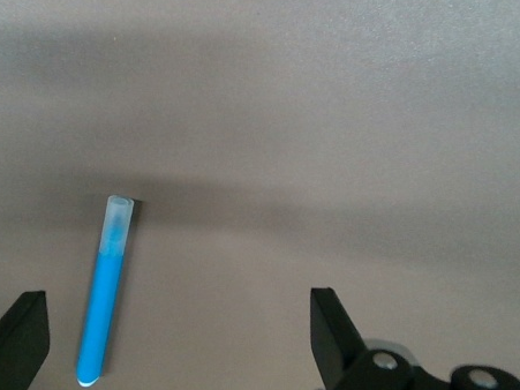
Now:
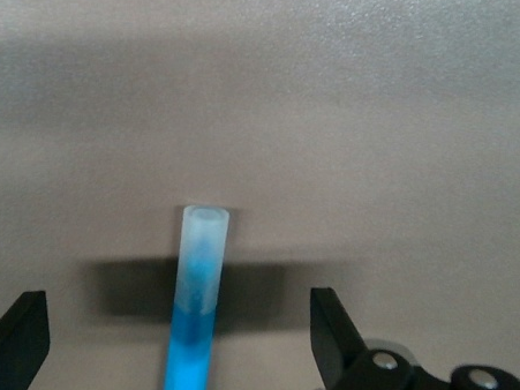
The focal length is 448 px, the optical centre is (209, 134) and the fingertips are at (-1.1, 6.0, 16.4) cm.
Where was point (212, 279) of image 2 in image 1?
[121, 237]
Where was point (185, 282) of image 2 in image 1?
[104, 238]
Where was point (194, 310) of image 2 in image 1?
[109, 254]
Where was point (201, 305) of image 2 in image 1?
[114, 251]
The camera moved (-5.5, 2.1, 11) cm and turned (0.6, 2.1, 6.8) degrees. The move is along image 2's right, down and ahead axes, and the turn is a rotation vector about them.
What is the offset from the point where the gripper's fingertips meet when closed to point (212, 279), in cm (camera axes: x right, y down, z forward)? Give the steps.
Match in image 1: (121, 237)
Lens distortion: small
With the camera's turn undone = (121, 237) rotated by (-0.6, -2.1, -6.8) degrees = (117, 254)
Disparity in x = 117 - 212 = -95 px
Pixels from centre = 117 - 209 = -92 px
Depth = (focal length · move right - pixels from centre · move ahead) / disparity = (448 · (-5.5) - (-92) · 11) / (-95) = (-2464 - (-1012)) / (-95) = -1452 / (-95) = 15.3 cm
Right of the camera = (x - centre x) · depth / focal length = (212 - 209) · 15.3 / 448 = 0.1 cm
Down from the camera = (y - centre y) · depth / focal length = (279 - 134) · 15.3 / 448 = 5.0 cm
From the fingertips = (right, down, depth) - fingertips = (0.1, 5.0, 15.3) - (-1.1, 6.0, 16.4) = (1.2, -1.0, -1.1) cm
Would the fingertips close on that exact spot? maybe
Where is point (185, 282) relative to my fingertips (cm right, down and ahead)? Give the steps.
Match in image 1: (104, 238)
Lens distortion: small
With the camera's turn undone = (104, 238) rotated by (-0.6, -2.1, -6.8) degrees = (100, 257)
Disparity in x = 100 - 185 = -85 px
Pixels from centre = 100 - 209 = -109 px
Depth = (focal length · move right - pixels from centre · move ahead) / disparity = (448 · (-5.5) - (-109) · 11) / (-85) = (-2464 - (-1199)) / (-85) = -1265 / (-85) = 14.9 cm
Right of the camera = (x - centre x) · depth / focal length = (185 - 209) · 14.9 / 448 = -0.8 cm
Down from the camera = (y - centre y) · depth / focal length = (282 - 134) · 14.9 / 448 = 4.9 cm
From the fingertips = (right, down, depth) - fingertips = (-0.8, 4.9, 14.9) - (-1.1, 6.0, 16.4) = (0.3, -1.1, -1.5) cm
Would the fingertips close on that exact spot? maybe
